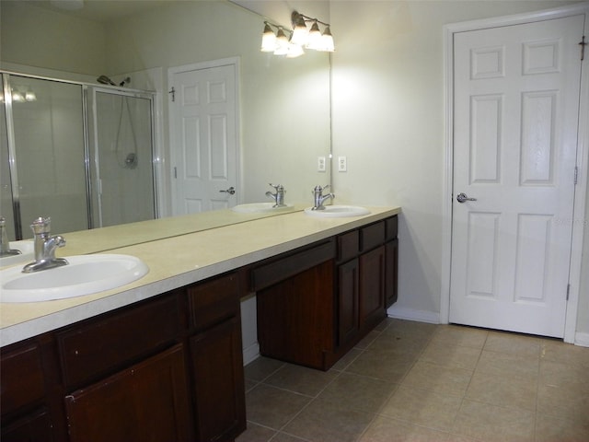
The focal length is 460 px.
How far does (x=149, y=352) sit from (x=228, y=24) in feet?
5.79

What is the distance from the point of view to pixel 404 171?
3.20 m

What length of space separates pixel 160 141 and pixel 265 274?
719 mm

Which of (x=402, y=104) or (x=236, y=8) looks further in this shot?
(x=402, y=104)

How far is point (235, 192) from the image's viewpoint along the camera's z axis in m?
2.47

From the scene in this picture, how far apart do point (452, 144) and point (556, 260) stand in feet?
3.15

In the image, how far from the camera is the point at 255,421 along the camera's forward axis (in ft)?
6.79

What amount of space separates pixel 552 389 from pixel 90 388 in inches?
84.5

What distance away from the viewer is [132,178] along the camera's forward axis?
5.98 feet

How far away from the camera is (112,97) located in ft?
5.62

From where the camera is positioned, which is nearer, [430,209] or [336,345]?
[336,345]

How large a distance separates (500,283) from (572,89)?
1.25m

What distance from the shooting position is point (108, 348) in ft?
3.90

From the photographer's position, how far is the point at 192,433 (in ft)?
4.90

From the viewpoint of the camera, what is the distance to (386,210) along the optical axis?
308 centimetres

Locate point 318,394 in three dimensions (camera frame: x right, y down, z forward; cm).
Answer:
(12, 86, 228)

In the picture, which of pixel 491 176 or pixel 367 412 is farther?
pixel 491 176

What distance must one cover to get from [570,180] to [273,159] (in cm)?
177

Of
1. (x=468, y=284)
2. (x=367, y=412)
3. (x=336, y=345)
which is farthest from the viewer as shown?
(x=468, y=284)

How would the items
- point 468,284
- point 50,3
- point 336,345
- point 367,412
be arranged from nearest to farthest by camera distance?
1. point 50,3
2. point 367,412
3. point 336,345
4. point 468,284

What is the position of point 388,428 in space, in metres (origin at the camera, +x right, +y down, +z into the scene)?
(0.41, 0.89, 1.98)

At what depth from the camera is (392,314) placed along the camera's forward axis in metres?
3.40

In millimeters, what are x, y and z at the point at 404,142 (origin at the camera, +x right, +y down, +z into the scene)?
(757, -542, 3180)
